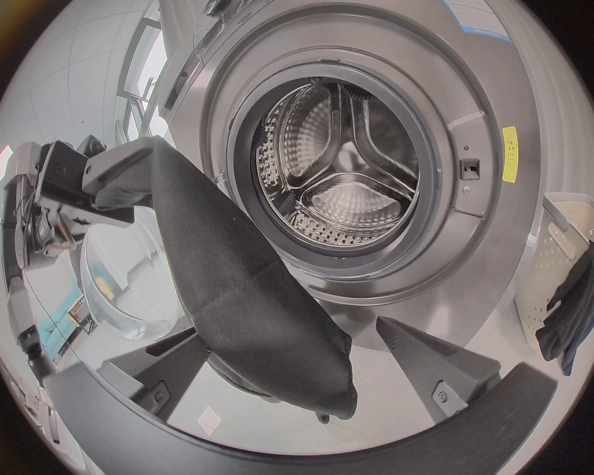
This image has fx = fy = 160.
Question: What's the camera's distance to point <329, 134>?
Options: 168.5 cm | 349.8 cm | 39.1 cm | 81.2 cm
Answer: 39.1 cm

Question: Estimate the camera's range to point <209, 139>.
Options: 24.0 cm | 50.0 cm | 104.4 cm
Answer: 24.0 cm

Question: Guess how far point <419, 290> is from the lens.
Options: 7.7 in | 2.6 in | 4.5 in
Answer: 7.7 in

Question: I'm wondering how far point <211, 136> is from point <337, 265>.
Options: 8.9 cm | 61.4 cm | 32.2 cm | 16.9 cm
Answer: 32.2 cm

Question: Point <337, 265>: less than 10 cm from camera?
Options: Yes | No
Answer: No

